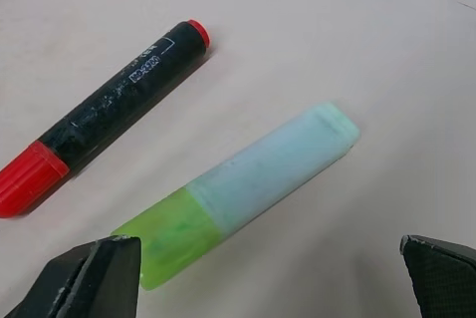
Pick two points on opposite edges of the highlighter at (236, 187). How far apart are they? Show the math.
Physical size ≈ 2.4 cm
Endpoints: (221, 164), (256, 217)
Apparent size = √((256 − 221)² + (217 − 164)²) = 64 px
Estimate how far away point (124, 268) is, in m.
0.083
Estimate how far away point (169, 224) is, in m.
0.130
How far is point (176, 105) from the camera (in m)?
0.169
